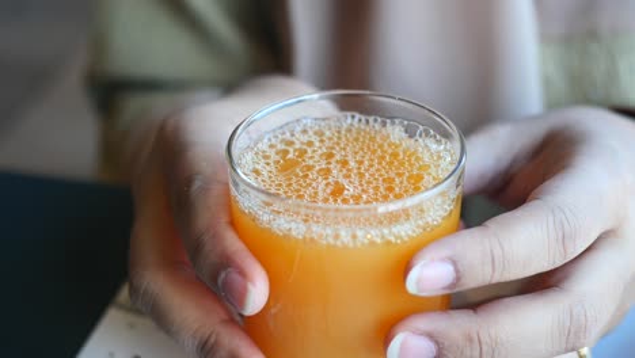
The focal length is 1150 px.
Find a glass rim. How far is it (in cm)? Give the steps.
Position in the image: (348, 206)
Endpoints: (225, 147), (464, 163)
Apparent size = √((464 - 225)² + (163 - 147)²) = 240 px
Physical size ≈ 7.2 cm
Depth = focal length × physical size / apparent size = 1150 × 7.2 / 240 = 34.5 cm
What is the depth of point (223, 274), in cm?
34.0
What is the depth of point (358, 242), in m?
0.329
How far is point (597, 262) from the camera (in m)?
0.369
